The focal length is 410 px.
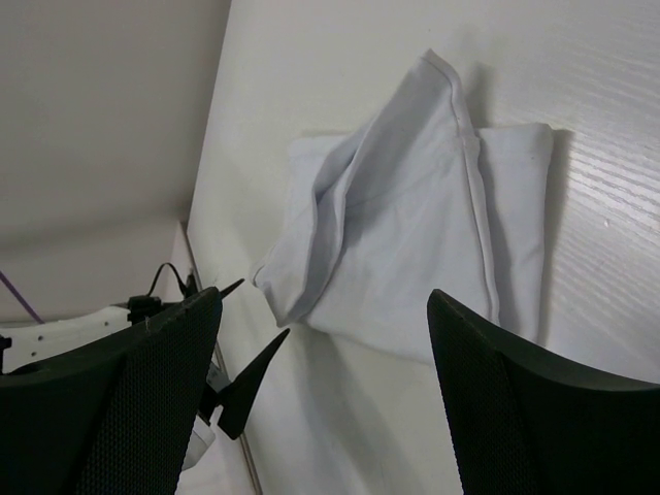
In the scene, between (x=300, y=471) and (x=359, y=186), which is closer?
(x=359, y=186)

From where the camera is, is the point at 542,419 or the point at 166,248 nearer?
the point at 542,419

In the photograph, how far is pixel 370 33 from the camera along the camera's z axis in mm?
352

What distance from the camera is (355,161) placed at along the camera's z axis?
11.58 inches

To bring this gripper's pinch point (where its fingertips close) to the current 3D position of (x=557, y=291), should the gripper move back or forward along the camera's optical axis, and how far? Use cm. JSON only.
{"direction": "forward", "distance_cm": 5.3}

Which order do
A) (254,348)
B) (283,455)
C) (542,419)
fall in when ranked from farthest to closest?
(254,348)
(283,455)
(542,419)

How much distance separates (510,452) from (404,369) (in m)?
0.225

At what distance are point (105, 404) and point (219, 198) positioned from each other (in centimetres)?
68.5

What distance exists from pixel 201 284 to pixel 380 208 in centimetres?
58.3

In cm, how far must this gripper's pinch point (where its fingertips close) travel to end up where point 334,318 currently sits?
23.0

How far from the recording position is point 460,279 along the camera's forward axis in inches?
9.90

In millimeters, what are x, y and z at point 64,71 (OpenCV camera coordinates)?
(-502, -316, 730)

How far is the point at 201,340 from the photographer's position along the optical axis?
129mm

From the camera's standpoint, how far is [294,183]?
0.461 m

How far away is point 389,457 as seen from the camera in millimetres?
305

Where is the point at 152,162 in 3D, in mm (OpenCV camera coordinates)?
(-414, -182, 889)

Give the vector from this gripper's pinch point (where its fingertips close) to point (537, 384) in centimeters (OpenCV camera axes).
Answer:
(3.9, 0.4, -8.2)

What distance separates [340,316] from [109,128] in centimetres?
71.5

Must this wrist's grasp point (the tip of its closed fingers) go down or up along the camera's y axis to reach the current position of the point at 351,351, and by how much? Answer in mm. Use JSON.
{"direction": "down", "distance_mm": 74}

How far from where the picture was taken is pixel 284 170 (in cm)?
49.4

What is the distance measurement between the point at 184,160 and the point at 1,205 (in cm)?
36.4

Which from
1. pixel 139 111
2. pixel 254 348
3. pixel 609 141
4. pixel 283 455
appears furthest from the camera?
pixel 139 111

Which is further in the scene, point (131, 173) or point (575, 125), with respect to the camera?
point (131, 173)

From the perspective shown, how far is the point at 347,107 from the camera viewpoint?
0.378 m

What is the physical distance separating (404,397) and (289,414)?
20.6cm

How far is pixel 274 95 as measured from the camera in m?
0.528

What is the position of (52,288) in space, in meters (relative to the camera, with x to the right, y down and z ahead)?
(-0.683, 0.104, 0.952)
